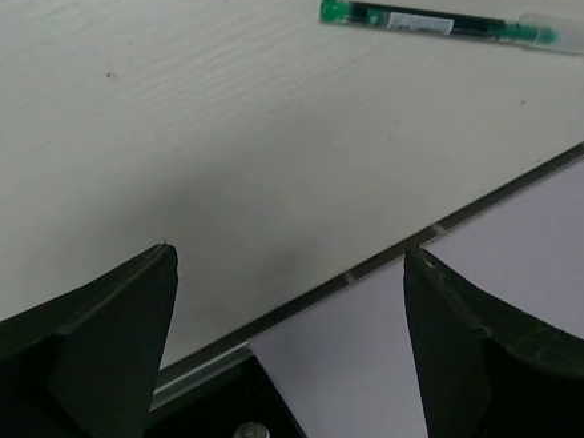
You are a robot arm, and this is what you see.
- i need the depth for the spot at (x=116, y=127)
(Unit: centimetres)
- 22.0 cm
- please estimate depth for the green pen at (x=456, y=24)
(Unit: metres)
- 0.226 m
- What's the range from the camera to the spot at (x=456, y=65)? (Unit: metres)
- 0.240 m
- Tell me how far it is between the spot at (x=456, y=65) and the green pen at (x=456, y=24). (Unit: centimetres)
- 2.1 cm
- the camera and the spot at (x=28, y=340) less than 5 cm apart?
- no
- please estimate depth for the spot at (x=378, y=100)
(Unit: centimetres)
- 23.9 cm
